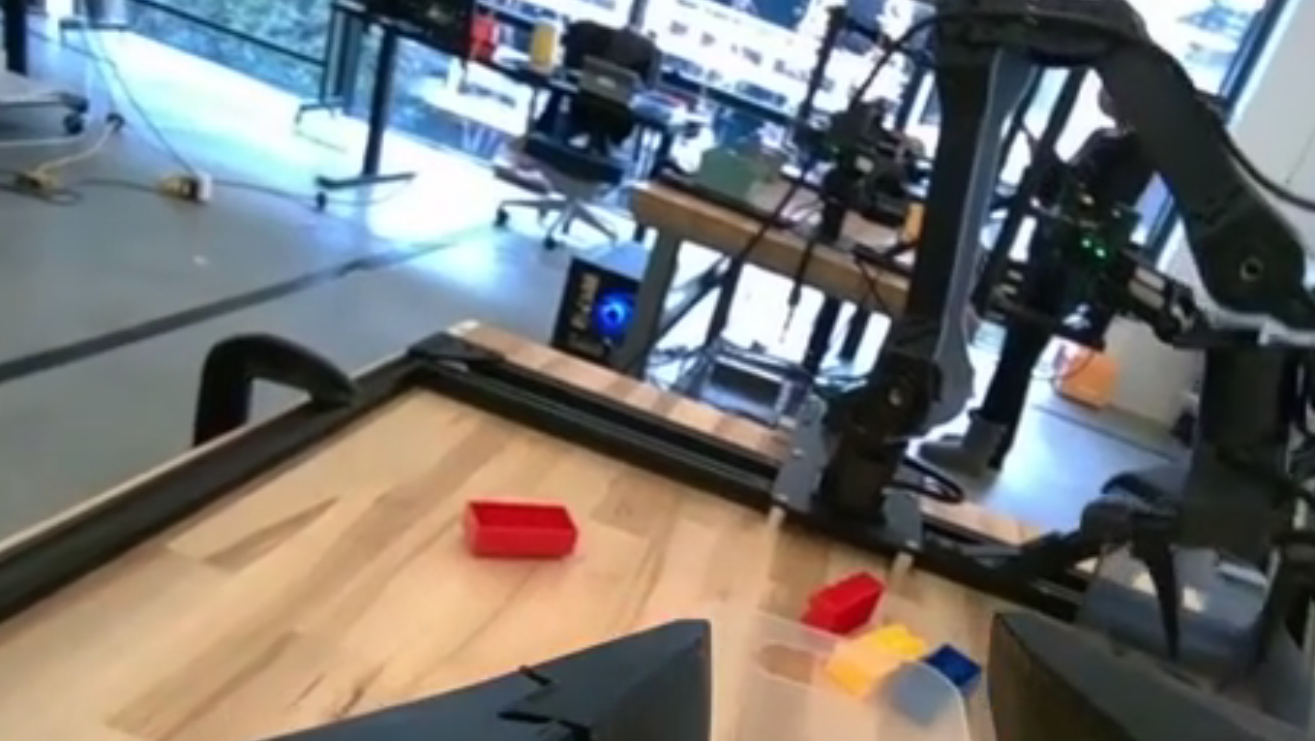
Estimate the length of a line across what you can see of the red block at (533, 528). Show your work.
Physical span ≈ 6.7 cm
Edges: (465, 528), (576, 528)
Span in the image = 576 - 465 = 111 px
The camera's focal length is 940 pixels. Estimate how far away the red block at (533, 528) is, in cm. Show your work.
Distance from the camera = focal length * physical span / span in the image = 940 * 6.7 / 111 = 56.7 cm
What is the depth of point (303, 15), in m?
4.318
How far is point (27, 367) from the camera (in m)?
2.151
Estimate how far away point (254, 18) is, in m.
4.355
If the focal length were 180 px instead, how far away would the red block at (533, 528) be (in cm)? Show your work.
Distance from the camera = focal length * physical span / span in the image = 180 * 6.7 / 111 = 10.9 cm
